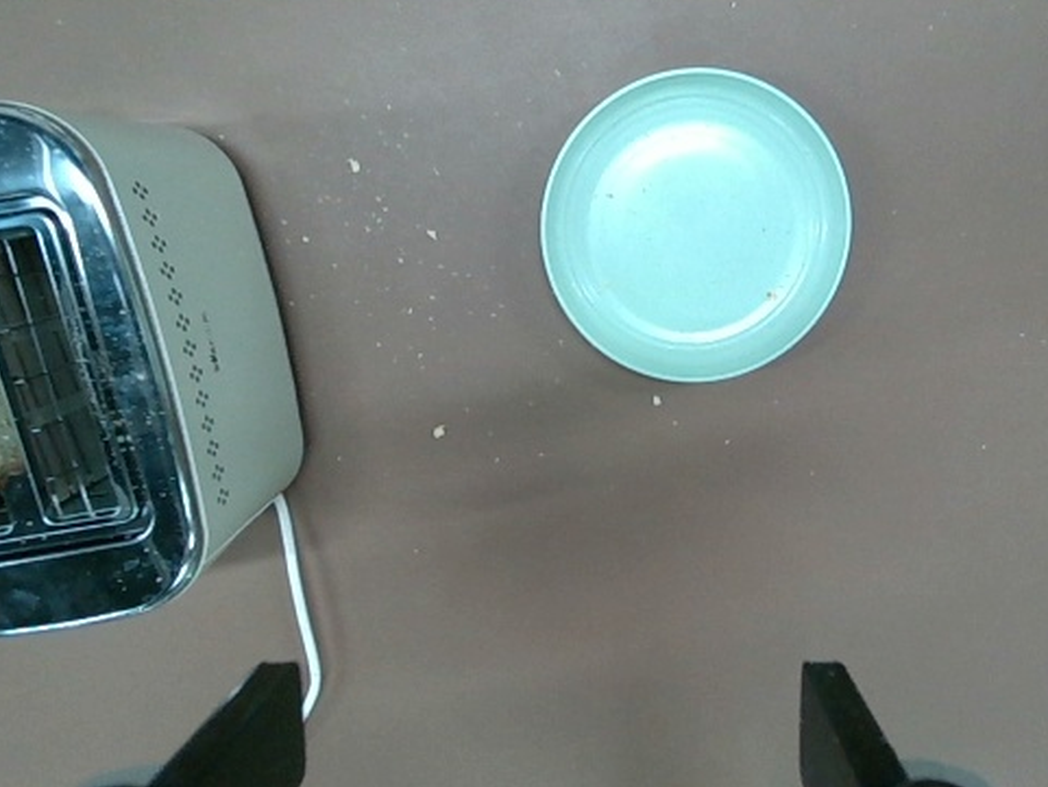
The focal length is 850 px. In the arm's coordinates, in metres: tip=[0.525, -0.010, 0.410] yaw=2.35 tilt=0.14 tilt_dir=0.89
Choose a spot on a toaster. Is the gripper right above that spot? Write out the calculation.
Toaster: pixel (90, 247)
Going straight down, the gripper lands at: (582, 315)
Gap right in the picture ≈ -0.218 m
Gap up in the picture ≈ 0.065 m
Picture right, in the arm's axes = (cos(yaw), sin(yaw)) = (cos(2.35), sin(2.35)) = (-0.703, 0.711)
Picture up, in the arm's axes = (-sin(yaw), cos(yaw)) = (-0.711, -0.703)
Move = gap right × picture right + gap up × picture up = -0.218 × (-0.703, 0.711) + 0.065 × (-0.711, -0.703) = (0.107, -0.201) m
Target = tip + move = (0.525, -0.010) + (0.107, -0.201) = (0.632, -0.211) m
Distance to move = √(0.107² + (-0.201)²) = 0.228 m
Lined up (within 0.02 m)? 0.228 ≥ 0.02, so no
